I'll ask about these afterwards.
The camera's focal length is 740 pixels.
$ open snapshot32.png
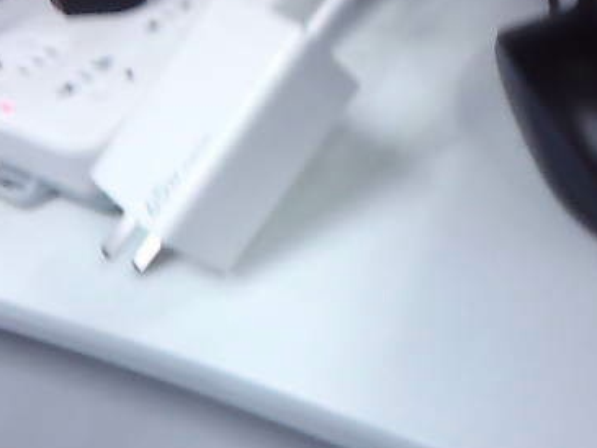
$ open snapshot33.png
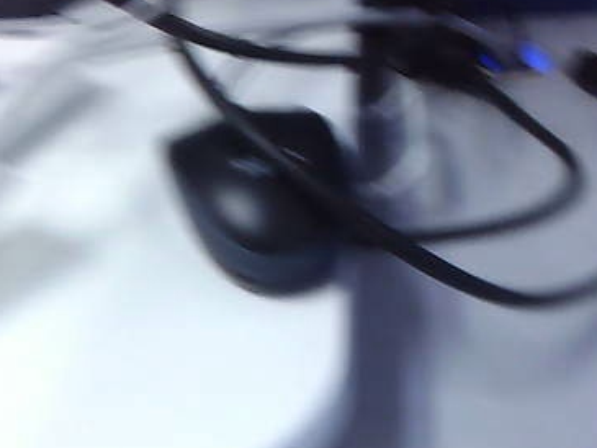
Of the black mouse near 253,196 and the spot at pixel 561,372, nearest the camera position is the black mouse near 253,196.
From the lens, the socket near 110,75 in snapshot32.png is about 254 mm away.
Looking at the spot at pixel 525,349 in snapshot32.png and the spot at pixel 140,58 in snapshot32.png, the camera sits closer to the spot at pixel 525,349 in snapshot32.png.
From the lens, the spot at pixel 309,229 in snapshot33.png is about 228 mm away.
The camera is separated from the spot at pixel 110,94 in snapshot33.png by 370 mm.
